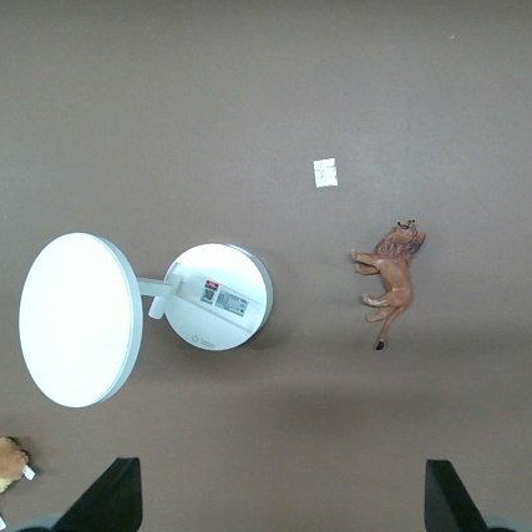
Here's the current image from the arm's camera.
1. Forward distance along the gripper's pointing direction, fingertips to the lion statue?
That'd be 362 mm.
2. For the lion statue, what's the left/right correction for the gripper?
It's 90 mm right.
